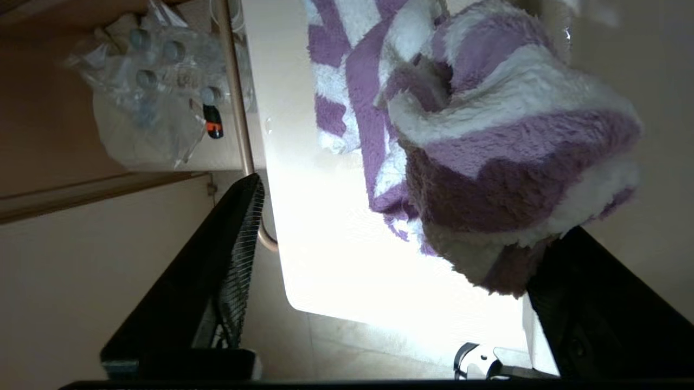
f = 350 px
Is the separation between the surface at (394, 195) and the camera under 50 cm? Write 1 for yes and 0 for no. 1
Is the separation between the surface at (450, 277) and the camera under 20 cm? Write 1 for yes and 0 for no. 0
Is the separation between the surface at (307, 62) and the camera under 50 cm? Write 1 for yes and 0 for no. 1
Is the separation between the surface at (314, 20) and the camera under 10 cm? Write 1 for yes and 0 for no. 0
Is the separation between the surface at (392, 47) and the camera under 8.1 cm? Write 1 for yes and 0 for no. 0
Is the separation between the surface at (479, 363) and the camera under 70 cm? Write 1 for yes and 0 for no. 1
